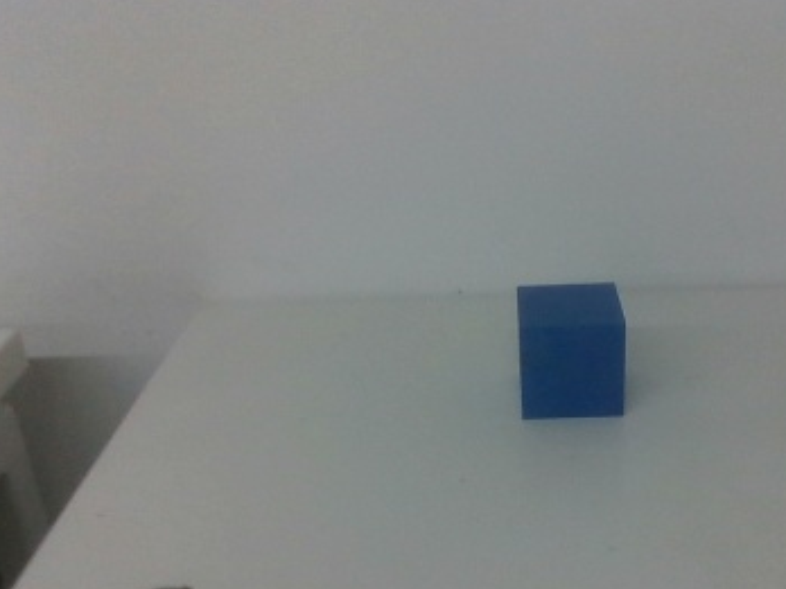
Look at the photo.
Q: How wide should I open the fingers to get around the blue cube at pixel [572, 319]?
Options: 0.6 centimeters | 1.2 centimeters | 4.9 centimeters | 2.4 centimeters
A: 4.9 centimeters
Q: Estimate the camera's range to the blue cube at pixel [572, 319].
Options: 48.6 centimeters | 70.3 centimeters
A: 48.6 centimeters
